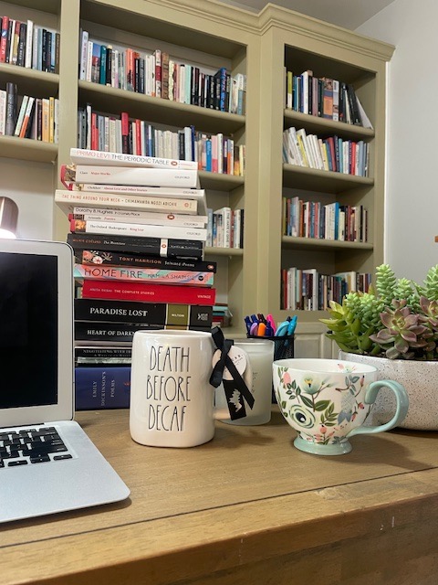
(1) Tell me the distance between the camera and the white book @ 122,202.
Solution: About 93.3cm.
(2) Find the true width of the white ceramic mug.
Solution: Best guess: 9.0cm.
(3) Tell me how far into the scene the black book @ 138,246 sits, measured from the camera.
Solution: About 91.5cm from the camera.
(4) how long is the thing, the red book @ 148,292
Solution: Estimated 18.4cm.
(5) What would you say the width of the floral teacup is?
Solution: The floral teacup: about 14.0cm.
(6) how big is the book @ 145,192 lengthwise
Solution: Looks like 20.1cm.
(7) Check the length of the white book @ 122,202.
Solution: Best guess, 20.5cm.
